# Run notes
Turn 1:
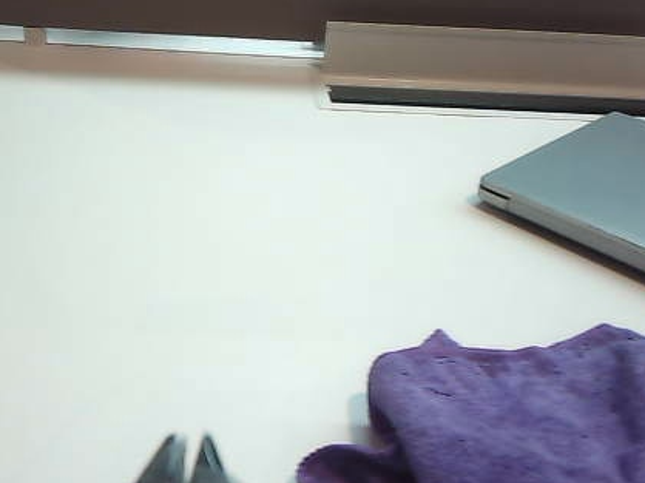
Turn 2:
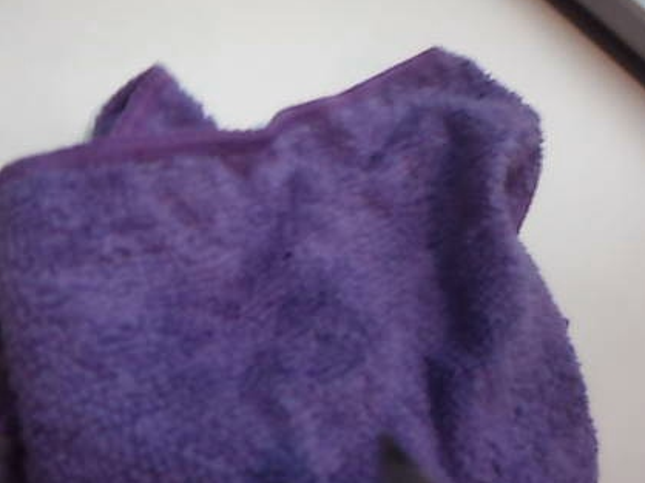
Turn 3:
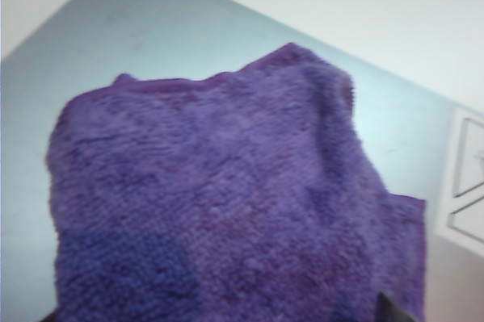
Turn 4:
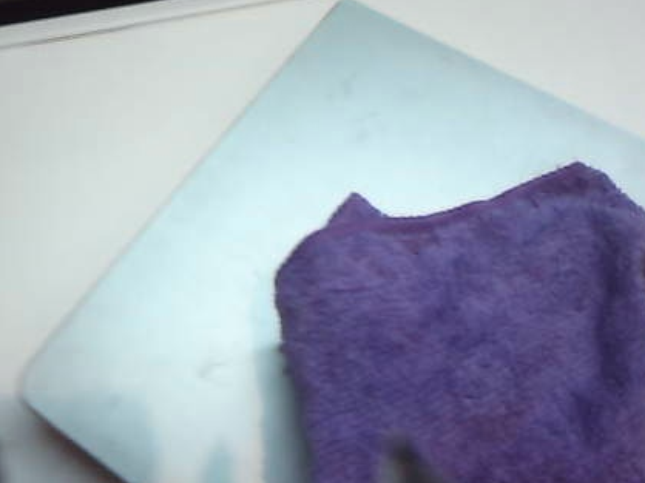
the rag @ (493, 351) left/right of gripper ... right
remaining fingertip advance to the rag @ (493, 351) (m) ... 0.090
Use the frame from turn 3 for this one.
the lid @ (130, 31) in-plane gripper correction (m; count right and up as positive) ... -0.067, 0.043
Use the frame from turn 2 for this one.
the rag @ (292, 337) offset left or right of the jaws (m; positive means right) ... 0.016
